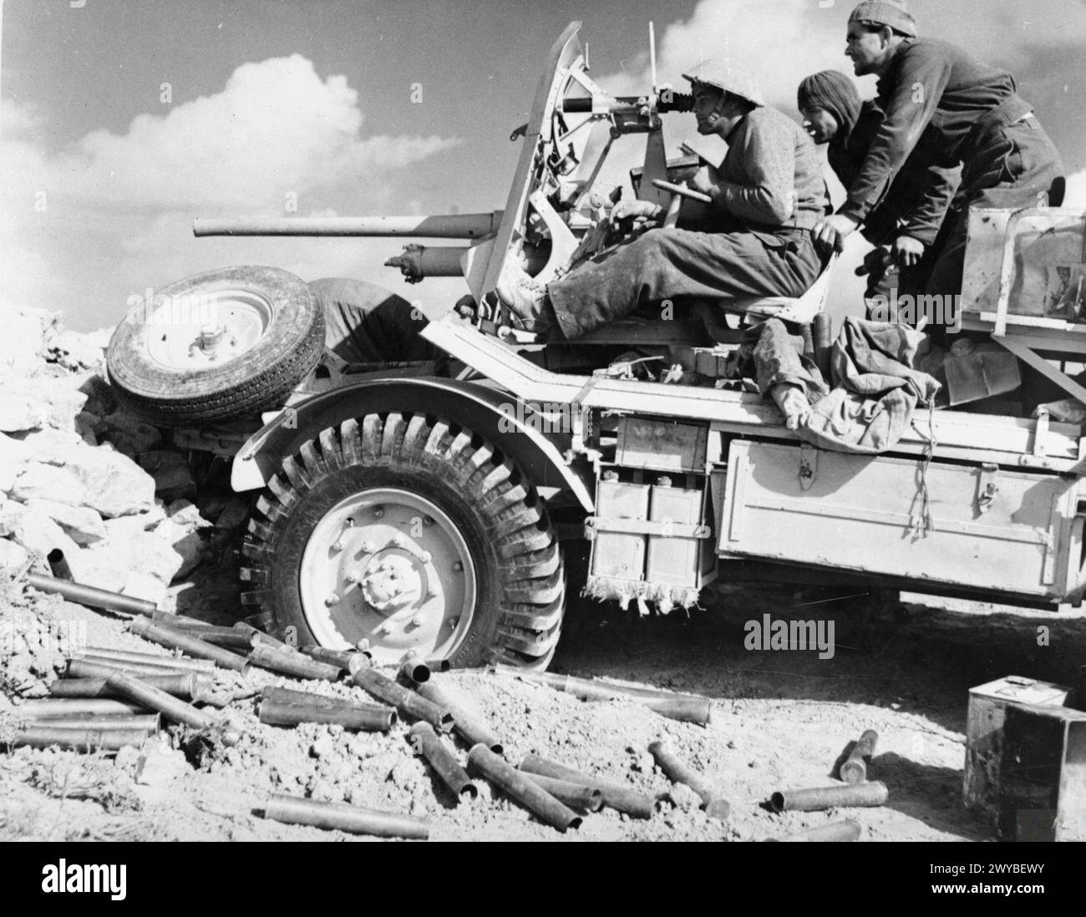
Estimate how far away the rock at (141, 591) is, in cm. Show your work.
Endpoints: (124, 580), (167, 595)
True size: about 27.3 cm
Size in pixels = sqrt((167 - 124)^2 + (595 - 580)^2) = 46 px
Focal length: about 1100 px
Depth = focal length * true size / size in pixels = 1100 * 27.3 / 46 = 652.8 cm
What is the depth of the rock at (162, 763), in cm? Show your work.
Endpoints: (137, 765), (188, 765)
True size: about 21.1 cm
Size in pixels = 188 - 137 = 51 px
Depth = focal length * true size / size in pixels = 1100 * 21.1 / 51 = 455.1 cm
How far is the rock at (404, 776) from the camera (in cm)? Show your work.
Endpoints: (409, 758), (409, 790)
True size: about 13.2 cm
Size in pixels = 790 - 758 = 32 px
Depth = focal length * true size / size in pixels = 1100 * 13.2 / 32 = 453.8 cm
